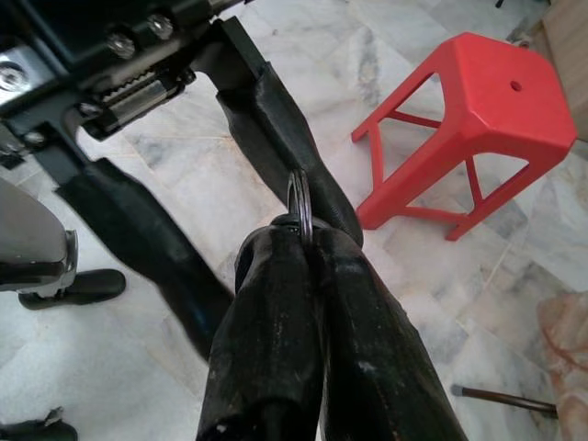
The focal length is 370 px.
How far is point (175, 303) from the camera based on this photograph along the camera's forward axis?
9.9 centimetres

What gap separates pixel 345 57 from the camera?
1253 millimetres

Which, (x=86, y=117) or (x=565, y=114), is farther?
(x=565, y=114)

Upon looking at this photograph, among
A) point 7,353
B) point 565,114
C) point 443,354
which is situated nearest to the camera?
point 7,353

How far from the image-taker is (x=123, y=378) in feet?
2.329

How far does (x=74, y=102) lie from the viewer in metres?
0.093

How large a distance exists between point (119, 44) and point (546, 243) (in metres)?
1.372

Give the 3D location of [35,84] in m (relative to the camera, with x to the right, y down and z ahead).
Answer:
(-0.060, -0.030, 0.085)

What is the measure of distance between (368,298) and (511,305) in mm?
1164

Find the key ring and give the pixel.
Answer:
(300, 205)

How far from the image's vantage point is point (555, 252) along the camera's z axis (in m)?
1.162

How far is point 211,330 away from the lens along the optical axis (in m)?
0.099

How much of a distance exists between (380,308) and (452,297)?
3.403 feet

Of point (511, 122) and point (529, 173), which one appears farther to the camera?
point (529, 173)

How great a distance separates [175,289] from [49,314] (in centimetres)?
78.8

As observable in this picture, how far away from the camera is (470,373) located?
36.20 inches

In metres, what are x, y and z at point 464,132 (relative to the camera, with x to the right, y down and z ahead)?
(0.320, -0.156, 0.693)

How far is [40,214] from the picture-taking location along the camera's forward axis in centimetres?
37.6
